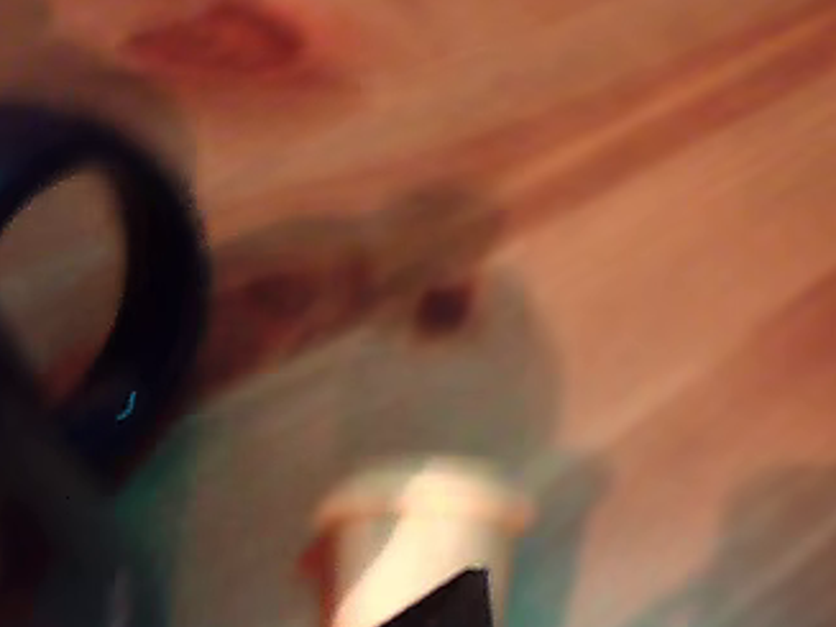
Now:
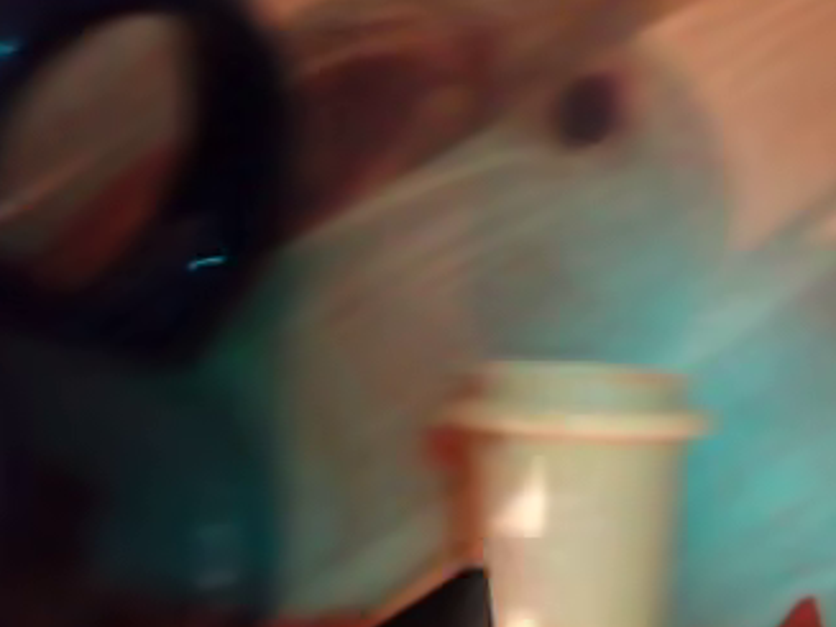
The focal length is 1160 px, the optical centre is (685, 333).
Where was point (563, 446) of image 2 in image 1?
[405, 516]
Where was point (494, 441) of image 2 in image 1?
[361, 525]
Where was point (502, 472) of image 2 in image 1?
[356, 545]
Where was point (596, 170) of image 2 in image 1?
[449, 352]
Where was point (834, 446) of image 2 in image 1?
[645, 558]
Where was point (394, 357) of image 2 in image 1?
[276, 495]
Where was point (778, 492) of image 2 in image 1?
[598, 596]
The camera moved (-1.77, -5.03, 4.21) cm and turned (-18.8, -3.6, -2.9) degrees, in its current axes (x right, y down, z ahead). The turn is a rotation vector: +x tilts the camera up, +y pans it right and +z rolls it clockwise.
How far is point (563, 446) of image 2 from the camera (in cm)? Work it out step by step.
Match in image 1: (405, 516)
Lens distortion: small
Without the rotation = (405, 516) rotated by (18.8, 3.6, 2.9) degrees = (481, 120)
Disparity in y = 120 - 446 = -326 px
Pixels from centre = 120 - 333 = -213 px
Depth = (focal length * move down - pixels from centre * move ahead) / disparity = (1160 * (-5.03) - (-213) * 4.21) / (-326) = (-5834.8 - (-896.73)) / (-326) = -4938.07 / (-326) = 15.1 cm
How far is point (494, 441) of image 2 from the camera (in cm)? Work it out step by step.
Match in image 1: (361, 525)
Lens distortion: small
Without the rotation = (361, 525) rotated by (18.8, 3.6, 2.9) degrees = (439, 126)
Disparity in y = 126 - 441 = -315 px
Pixels from centre = 126 - 333 = -207 px
Depth = (focal length * move down - pixels from centre * move ahead) / disparity = (1160 * (-5.03) - (-207) * 4.21) / (-315) = (-5834.8 - (-871.47)) / (-315) = -4963.33 / (-315) = 15.8 cm
